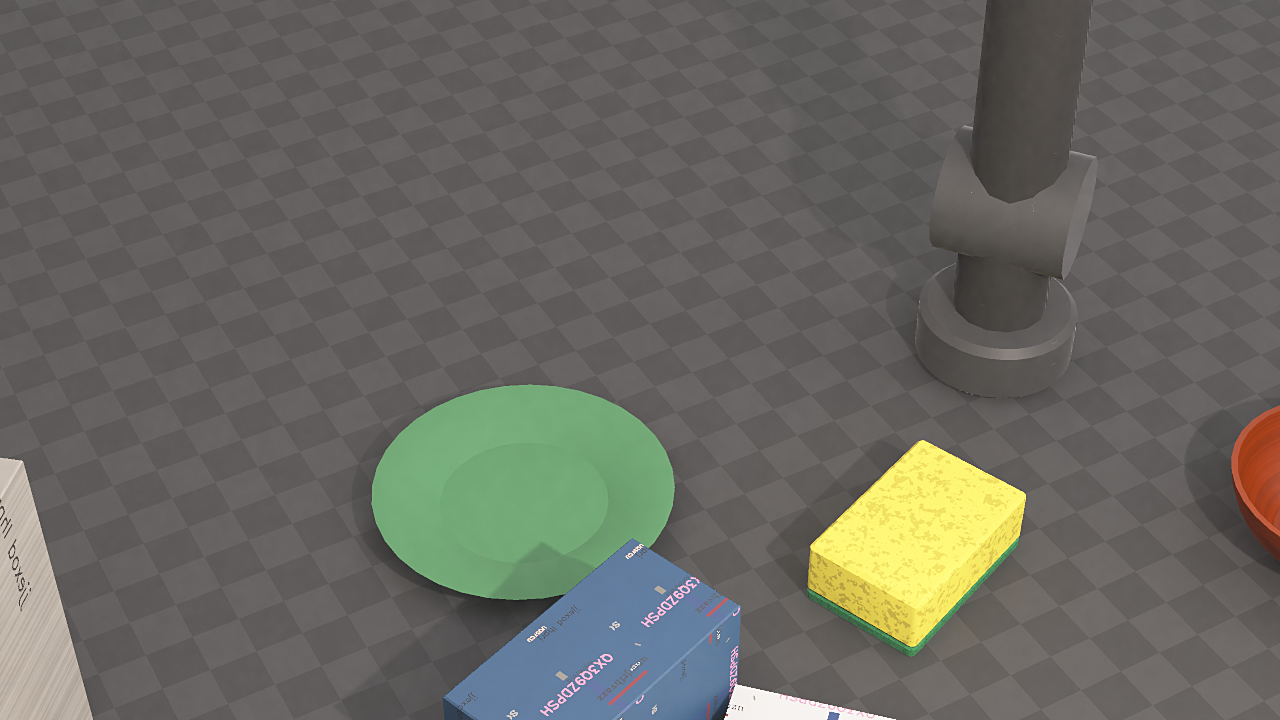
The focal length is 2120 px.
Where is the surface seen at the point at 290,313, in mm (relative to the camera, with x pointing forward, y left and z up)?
(1186, 196, 26)

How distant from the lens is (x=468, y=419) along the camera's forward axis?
3.624ft

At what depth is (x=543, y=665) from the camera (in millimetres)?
909

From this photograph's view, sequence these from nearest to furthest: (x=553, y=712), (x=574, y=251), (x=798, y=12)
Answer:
(x=553, y=712) < (x=574, y=251) < (x=798, y=12)

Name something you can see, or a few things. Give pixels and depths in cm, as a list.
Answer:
- sponge (915, 547): 100.2 cm

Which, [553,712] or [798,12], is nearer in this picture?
[553,712]

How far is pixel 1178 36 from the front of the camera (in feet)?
4.582

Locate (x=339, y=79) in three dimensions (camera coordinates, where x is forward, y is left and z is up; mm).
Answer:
(1360, 193, 180)

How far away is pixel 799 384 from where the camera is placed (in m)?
1.142

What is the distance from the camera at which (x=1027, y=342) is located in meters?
1.114

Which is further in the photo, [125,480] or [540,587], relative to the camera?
[125,480]

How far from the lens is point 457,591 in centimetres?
103.0

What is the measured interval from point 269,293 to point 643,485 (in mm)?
269

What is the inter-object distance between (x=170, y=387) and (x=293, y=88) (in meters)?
0.285

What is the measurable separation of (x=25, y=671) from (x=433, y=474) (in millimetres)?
256

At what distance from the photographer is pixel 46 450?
1.104m

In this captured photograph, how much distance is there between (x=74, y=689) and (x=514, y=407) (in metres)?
0.279

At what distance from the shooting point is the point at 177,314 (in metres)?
1.186
